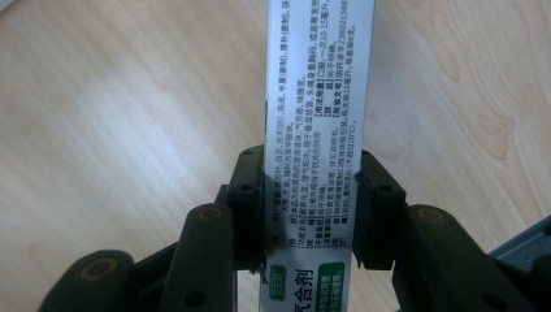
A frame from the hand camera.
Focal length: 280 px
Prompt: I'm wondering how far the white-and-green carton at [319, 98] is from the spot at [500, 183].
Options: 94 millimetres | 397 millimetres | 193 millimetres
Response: 193 millimetres

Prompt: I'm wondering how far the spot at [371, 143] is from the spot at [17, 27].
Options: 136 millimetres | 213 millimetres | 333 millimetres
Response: 213 millimetres

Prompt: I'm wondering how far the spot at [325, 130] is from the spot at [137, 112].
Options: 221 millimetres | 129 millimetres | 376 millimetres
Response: 129 millimetres

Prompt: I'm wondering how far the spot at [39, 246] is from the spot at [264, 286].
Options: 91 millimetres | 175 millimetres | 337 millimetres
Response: 175 millimetres

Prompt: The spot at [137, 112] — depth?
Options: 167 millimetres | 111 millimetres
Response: 167 millimetres

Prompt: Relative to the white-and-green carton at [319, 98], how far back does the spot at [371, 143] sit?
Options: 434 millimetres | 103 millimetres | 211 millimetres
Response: 103 millimetres

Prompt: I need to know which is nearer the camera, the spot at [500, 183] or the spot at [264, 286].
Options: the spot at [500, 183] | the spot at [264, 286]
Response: the spot at [264, 286]

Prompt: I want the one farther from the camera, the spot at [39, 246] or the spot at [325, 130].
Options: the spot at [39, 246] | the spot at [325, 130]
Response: the spot at [39, 246]

